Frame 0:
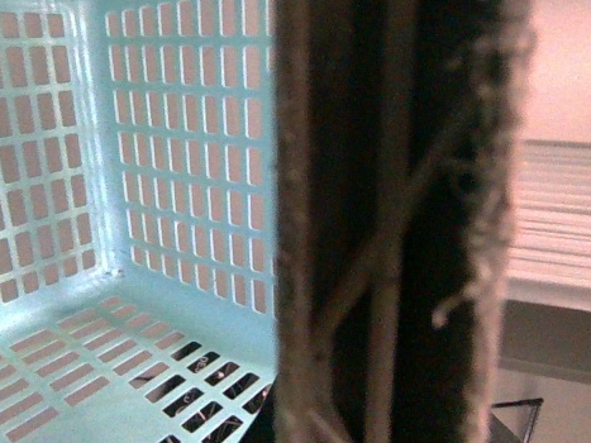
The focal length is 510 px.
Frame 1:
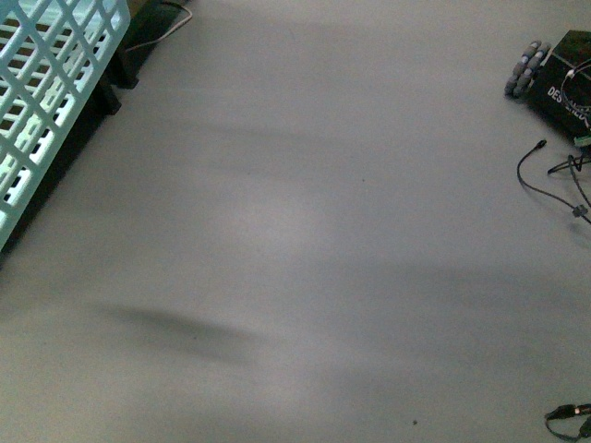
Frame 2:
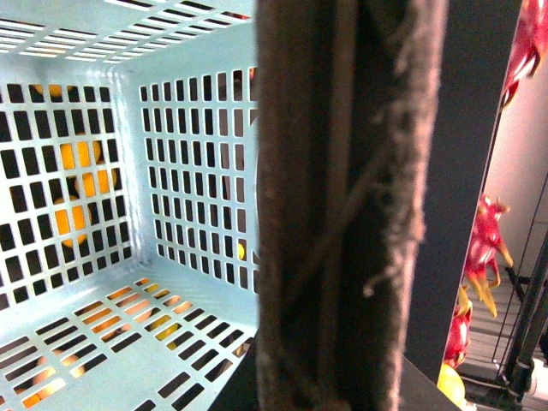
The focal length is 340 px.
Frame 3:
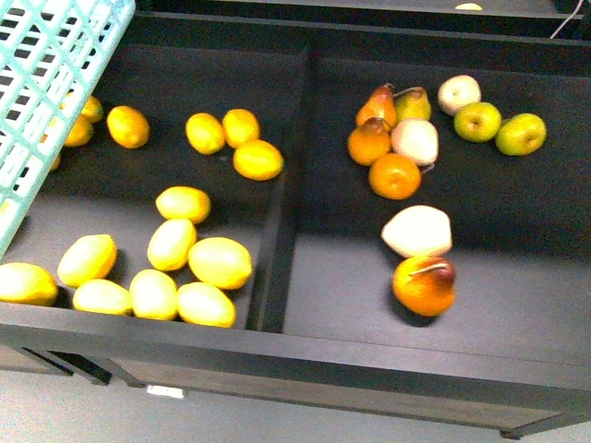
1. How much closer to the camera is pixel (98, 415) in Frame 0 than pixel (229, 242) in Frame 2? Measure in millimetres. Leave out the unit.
45
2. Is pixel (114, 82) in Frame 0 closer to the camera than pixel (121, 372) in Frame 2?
no
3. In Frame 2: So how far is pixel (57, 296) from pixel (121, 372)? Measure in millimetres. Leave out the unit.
105
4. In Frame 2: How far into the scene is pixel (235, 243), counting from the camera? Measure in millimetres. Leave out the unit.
303
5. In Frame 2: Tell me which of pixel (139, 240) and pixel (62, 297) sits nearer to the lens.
pixel (62, 297)
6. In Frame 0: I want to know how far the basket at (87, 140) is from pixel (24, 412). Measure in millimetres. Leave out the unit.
166
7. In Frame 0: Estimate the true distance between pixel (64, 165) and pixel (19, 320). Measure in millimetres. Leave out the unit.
103
